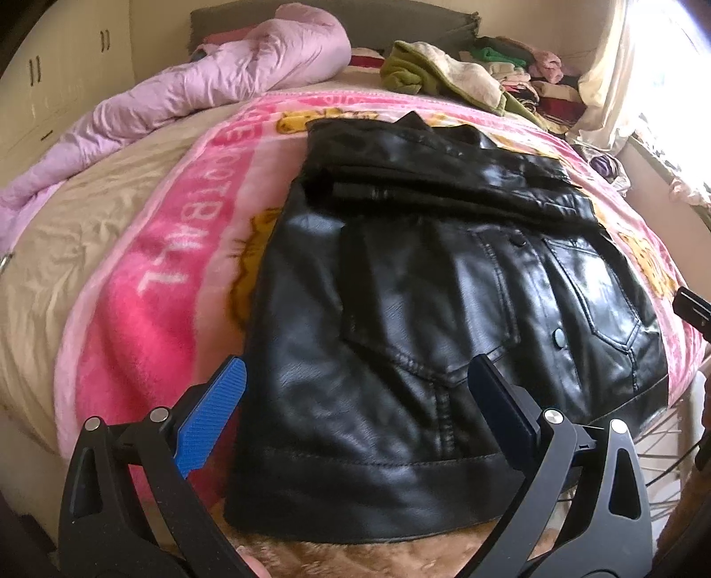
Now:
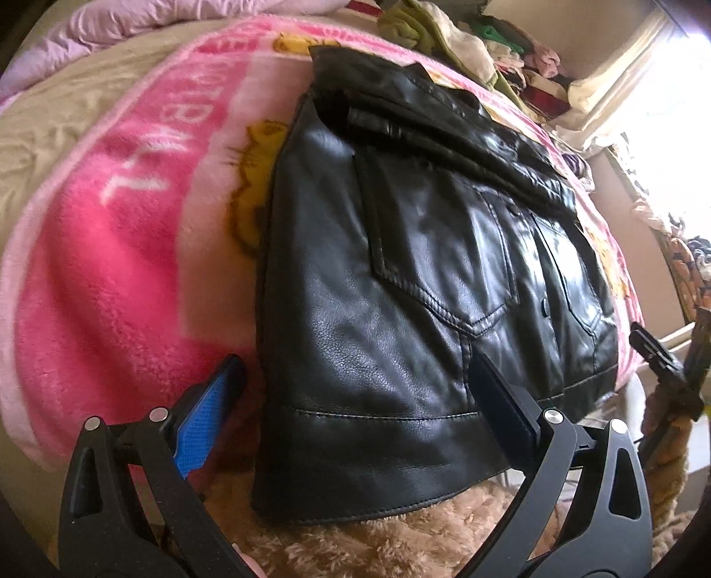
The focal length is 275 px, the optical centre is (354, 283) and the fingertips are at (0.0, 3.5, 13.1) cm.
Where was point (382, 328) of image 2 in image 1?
[347, 384]
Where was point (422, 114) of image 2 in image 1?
[406, 170]
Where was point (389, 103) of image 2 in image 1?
[371, 168]
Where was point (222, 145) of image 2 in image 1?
[230, 239]
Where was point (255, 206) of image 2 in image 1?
[249, 291]
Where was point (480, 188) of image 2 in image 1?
[477, 229]
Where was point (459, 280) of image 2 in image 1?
[437, 332]
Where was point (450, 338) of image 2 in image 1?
[423, 390]
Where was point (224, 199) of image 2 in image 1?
[226, 288]
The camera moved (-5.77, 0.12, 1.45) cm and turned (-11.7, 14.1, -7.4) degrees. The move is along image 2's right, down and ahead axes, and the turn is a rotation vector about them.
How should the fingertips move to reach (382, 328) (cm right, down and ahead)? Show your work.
In image 1: (347, 384)
Lens distortion: small
Without the rotation = (347, 384) rotated by (11.7, -14.1, 7.4) degrees = (270, 321)
Shift in x = 270 - 382 = -112 px
Pixels from centre = 270 - 354 = -84 px
Depth = (focal length * move right - pixels from centre * move ahead) / shift = (275 * (-5.77) - (-84) * 1.45) / (-112) = (-1586.75 - (-121.8)) / (-112) = -1464.95 / (-112) = 13.1 cm
Right of the camera = (x - centre x) * depth / focal length = (382 - 354) * 13.1 / 275 = 1.3 cm
Down from the camera = (y - centre y) * depth / focal length = (328 - 283) * 13.1 / 275 = 2.1 cm
Offset = (right, down, depth) - fingertips = (1.3, 2.1, 13.1) - (0.0, 3.5, 13.1) = (1.3, -1.4, 0.0) cm
Between the fingers? maybe
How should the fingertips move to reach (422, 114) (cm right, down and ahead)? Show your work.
In image 1: (406, 170)
Lens distortion: too large to triangulate
Depth ≈ 22.8 cm
Right of the camera ≈ 6.7 cm
Down from the camera ≈ -16.6 cm
Offset = (right, down, depth) - fingertips = (6.7, -16.6, 22.8) - (0.0, 3.5, 13.1) = (6.7, -20.1, 9.7) cm
Between the fingers? no
